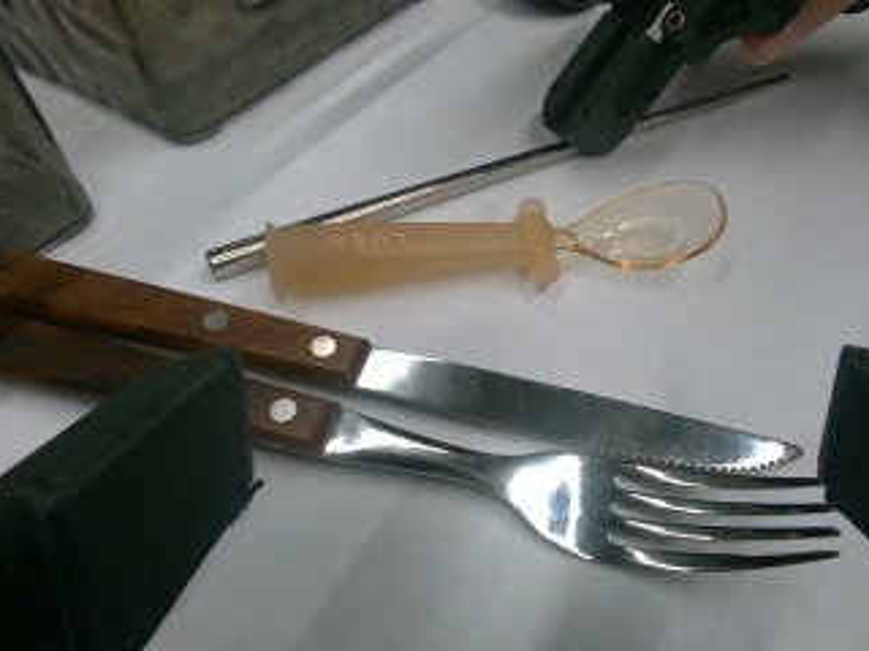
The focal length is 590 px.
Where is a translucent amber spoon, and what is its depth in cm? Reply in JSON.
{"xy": [658, 223], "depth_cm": 18.9}
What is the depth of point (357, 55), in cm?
23.8
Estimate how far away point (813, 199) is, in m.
0.202
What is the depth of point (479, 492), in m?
0.130
